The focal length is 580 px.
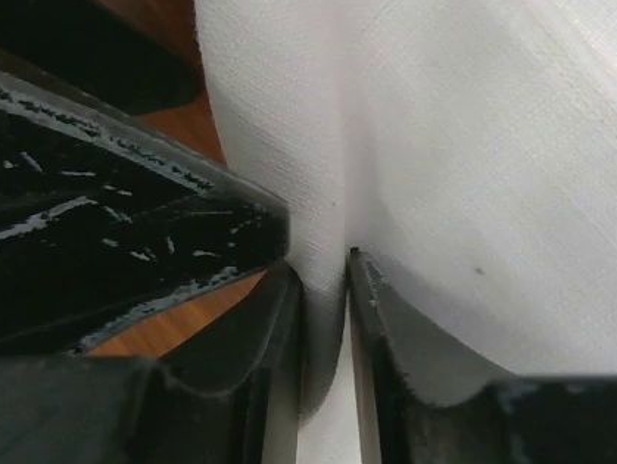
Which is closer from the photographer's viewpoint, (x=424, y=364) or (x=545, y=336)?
(x=424, y=364)

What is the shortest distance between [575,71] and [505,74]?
1.4 cm

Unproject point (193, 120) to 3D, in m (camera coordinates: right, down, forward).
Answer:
(-0.032, -0.032, 0.164)

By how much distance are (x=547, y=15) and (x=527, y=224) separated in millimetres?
46

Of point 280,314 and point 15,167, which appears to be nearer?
point 15,167

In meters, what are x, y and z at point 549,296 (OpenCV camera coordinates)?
(0.056, 0.015, 0.132)

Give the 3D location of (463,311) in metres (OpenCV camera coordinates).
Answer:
(0.038, 0.019, 0.143)

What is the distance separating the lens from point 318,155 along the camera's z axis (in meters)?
0.127

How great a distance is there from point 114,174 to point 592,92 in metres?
0.096

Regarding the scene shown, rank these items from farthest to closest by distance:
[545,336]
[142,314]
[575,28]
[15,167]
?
[545,336], [575,28], [142,314], [15,167]

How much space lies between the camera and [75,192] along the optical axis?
0.078m

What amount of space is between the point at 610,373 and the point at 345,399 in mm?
129

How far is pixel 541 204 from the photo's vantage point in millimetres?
127

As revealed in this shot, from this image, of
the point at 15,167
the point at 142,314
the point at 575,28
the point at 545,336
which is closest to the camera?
the point at 15,167

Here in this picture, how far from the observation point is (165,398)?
3.9 centimetres

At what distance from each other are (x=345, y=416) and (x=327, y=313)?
4.0 centimetres

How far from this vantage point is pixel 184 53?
0.523 ft

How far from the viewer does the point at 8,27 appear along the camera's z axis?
0.430ft

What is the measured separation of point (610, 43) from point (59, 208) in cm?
10.7

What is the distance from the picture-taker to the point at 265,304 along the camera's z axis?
106 millimetres

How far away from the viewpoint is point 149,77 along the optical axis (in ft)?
0.497

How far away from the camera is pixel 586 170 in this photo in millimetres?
121

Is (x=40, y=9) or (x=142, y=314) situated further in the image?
(x=40, y=9)
